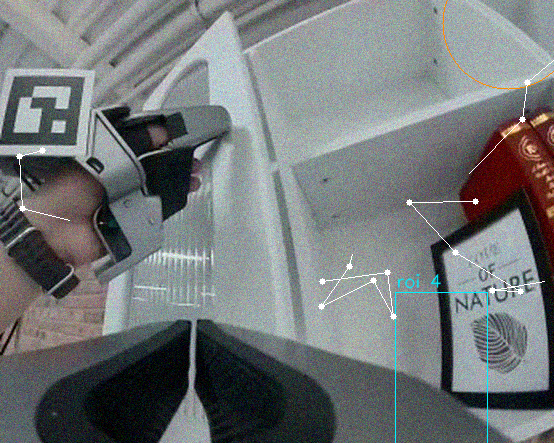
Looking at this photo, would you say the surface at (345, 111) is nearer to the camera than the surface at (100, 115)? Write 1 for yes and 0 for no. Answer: 0
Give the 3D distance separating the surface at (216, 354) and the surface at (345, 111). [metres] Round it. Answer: 0.62 m.
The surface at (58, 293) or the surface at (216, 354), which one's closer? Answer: The surface at (216, 354).
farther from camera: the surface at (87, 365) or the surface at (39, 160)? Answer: The surface at (39, 160).
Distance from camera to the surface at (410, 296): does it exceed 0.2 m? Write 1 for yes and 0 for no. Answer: 1
